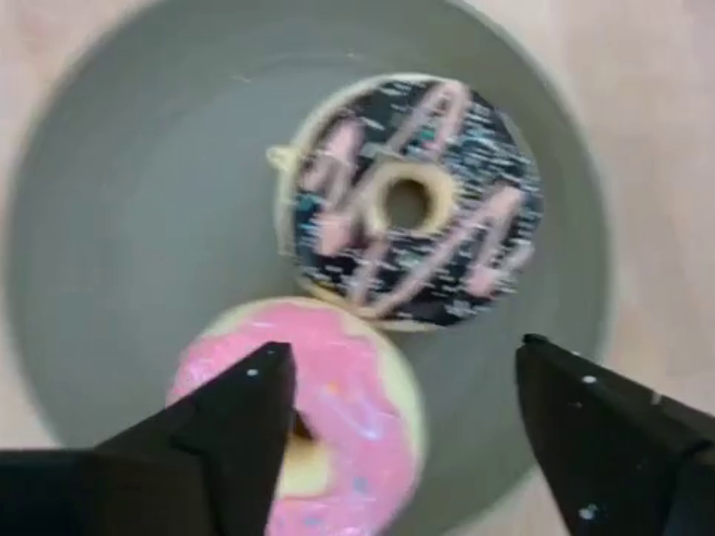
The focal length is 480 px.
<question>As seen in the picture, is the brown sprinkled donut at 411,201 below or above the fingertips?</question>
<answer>In the picture, the brown sprinkled donut at 411,201 is above the fingertips.</answer>
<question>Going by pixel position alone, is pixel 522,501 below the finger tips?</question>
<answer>Yes.</answer>
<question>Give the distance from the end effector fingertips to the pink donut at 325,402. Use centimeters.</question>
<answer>About 4.6 centimeters from the pink donut at 325,402.</answer>
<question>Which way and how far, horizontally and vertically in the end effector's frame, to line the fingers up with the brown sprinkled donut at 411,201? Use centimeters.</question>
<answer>The alignment correction needed for the brown sprinkled donut at 411,201 in the end effector's frame is 0.7 centimeters right and 2.1 centimeters up.</answer>
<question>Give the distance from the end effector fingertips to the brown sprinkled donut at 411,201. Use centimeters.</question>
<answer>About 6.5 centimeters from the brown sprinkled donut at 411,201.</answer>
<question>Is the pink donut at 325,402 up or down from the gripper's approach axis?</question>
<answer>For pointing at the pink donut at 325,402, the required vertical shift in gripper coordinates is down.</answer>
